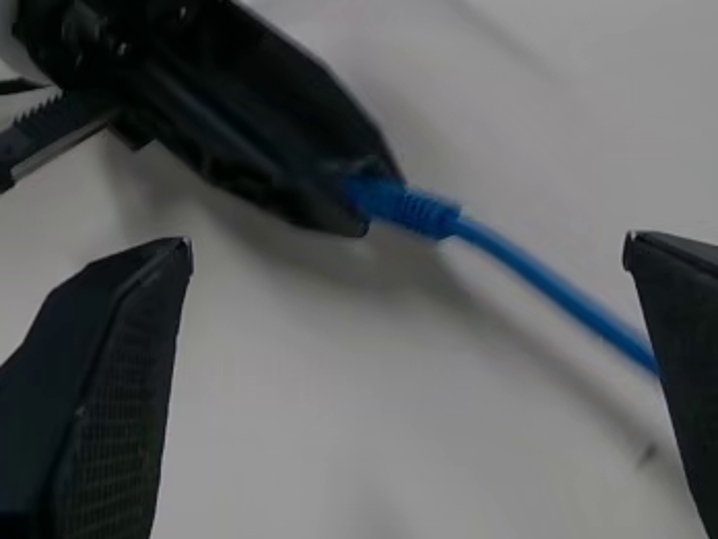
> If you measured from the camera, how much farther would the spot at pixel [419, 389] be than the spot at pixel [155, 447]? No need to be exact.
11cm
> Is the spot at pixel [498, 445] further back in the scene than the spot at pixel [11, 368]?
Yes
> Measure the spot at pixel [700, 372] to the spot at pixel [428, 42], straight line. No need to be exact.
20cm
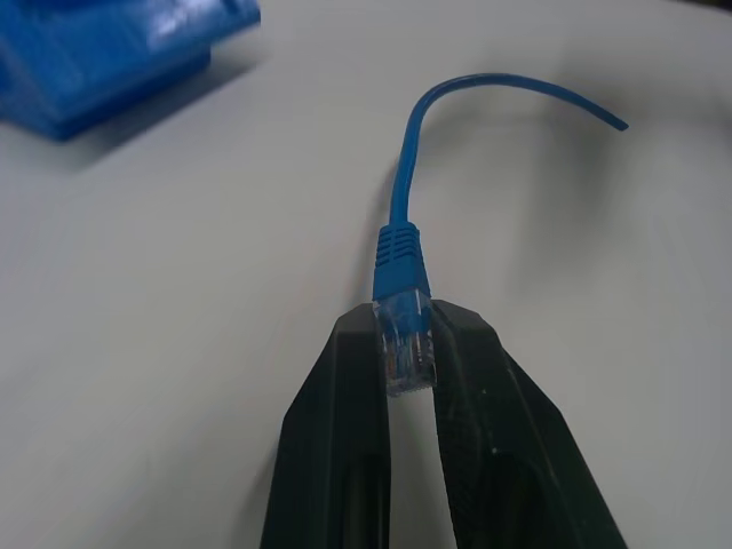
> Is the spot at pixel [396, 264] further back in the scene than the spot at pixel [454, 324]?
Yes
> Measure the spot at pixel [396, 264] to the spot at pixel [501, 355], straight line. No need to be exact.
4cm
